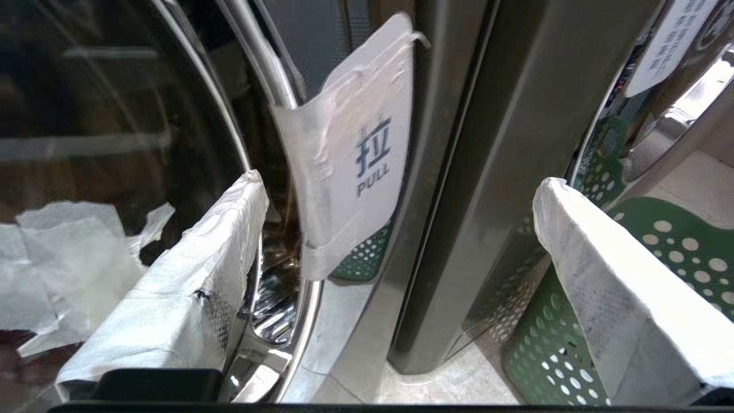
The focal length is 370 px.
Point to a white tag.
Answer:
[355,155]

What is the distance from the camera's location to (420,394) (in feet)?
2.10
